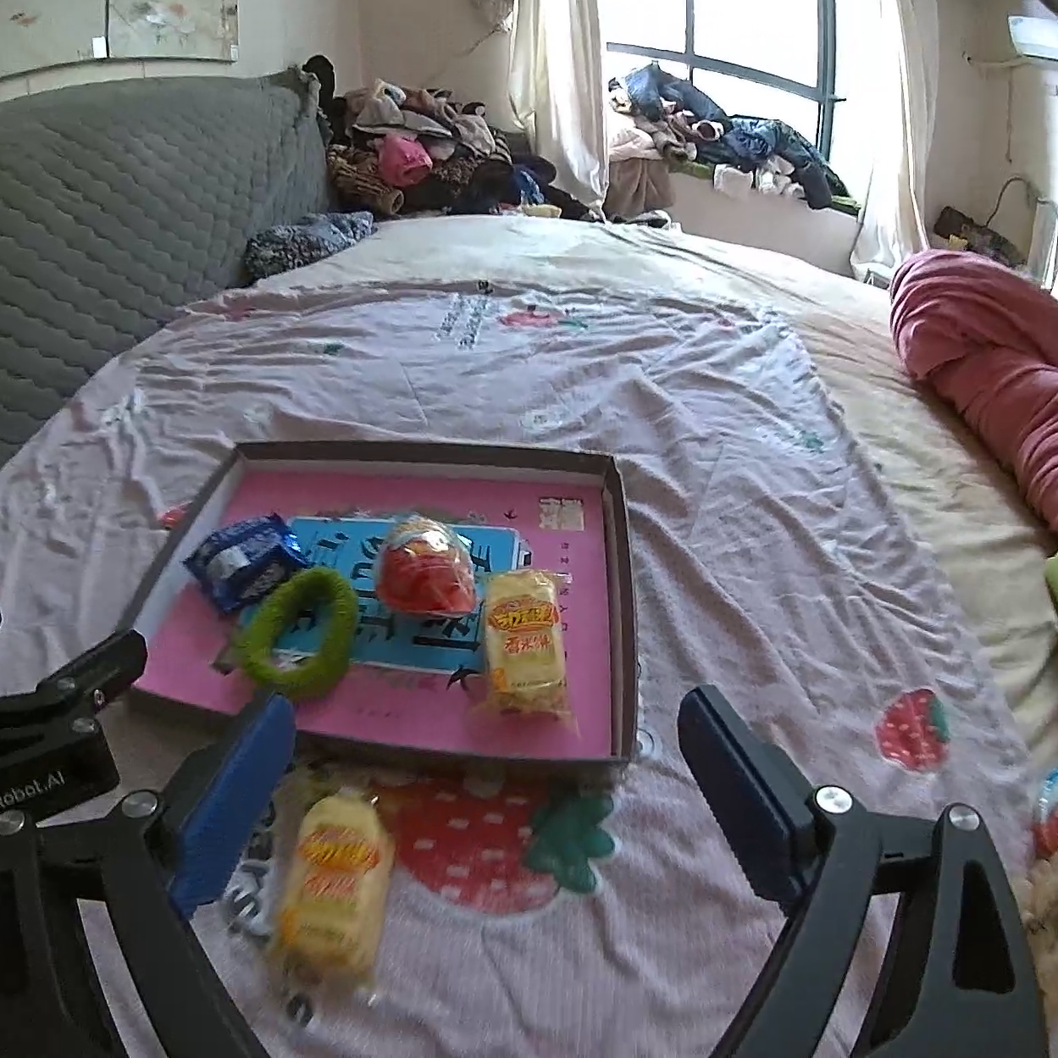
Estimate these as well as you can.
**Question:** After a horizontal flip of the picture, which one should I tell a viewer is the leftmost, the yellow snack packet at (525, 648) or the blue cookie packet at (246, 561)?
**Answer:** the yellow snack packet

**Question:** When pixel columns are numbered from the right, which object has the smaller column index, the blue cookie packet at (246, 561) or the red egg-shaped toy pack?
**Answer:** the red egg-shaped toy pack

